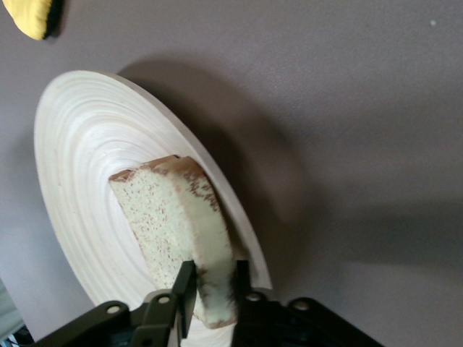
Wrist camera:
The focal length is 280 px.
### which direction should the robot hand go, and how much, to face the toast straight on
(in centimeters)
2.3 to the left; 3.1 up

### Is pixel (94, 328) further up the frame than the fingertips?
no

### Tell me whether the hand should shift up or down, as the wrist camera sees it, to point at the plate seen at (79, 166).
up

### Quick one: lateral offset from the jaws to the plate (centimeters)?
14.1 to the left

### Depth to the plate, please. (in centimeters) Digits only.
27.8

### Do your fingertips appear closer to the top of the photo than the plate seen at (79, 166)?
no

